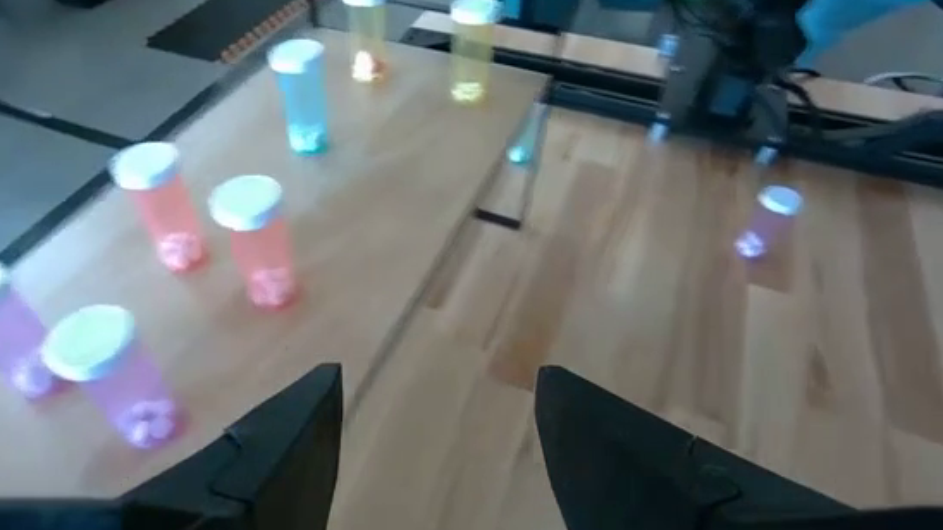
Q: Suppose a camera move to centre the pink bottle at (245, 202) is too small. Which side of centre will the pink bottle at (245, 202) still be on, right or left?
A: left
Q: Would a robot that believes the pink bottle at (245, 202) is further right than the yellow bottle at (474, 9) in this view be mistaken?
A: yes
